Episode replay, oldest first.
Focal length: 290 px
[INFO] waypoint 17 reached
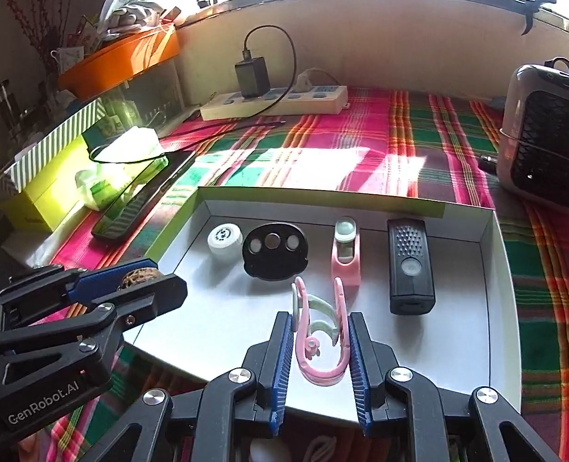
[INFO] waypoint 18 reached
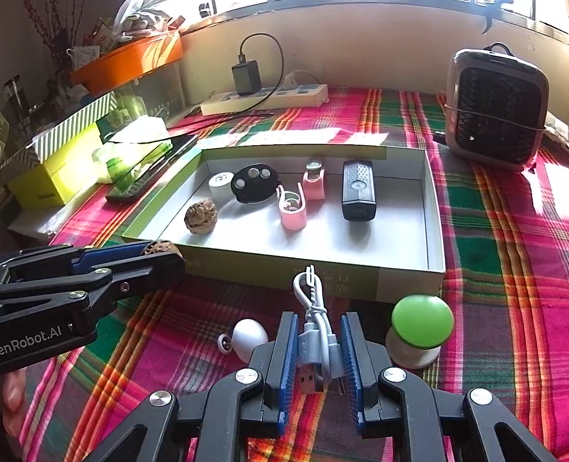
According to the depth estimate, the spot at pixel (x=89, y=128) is 42.9 cm from the camera.
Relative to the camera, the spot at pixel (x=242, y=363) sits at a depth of 15.8 cm.
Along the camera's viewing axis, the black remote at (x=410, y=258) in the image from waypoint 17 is 16.2 cm out.
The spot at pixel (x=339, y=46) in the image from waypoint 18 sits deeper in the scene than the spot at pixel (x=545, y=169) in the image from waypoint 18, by 24.4 cm.
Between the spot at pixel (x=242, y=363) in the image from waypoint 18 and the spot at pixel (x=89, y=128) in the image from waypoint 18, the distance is 52.5 cm.
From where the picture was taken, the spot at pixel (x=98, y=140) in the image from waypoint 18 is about 46.2 cm away.
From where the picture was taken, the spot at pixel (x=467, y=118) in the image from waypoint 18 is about 24.3 cm away.
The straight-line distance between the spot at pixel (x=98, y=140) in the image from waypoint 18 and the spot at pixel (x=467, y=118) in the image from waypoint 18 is 61.1 cm.
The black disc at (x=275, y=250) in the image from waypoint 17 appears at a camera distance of 19.7 cm.
